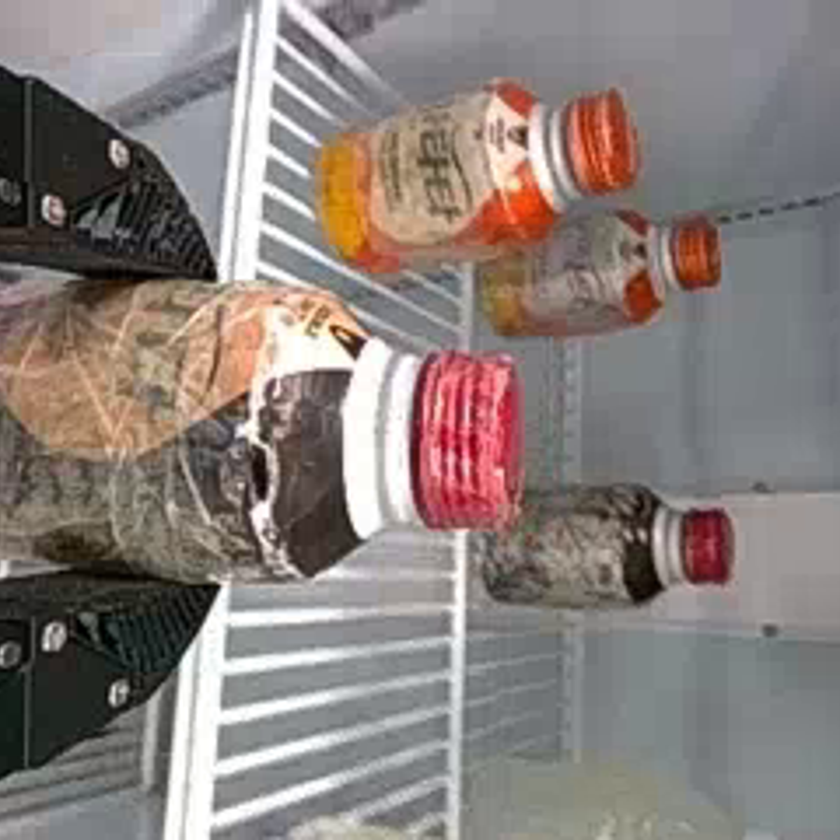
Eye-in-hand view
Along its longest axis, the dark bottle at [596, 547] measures 0.12 meters.
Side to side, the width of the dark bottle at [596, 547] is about 0.06 meters.
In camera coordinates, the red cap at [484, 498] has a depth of 0.13 meters.
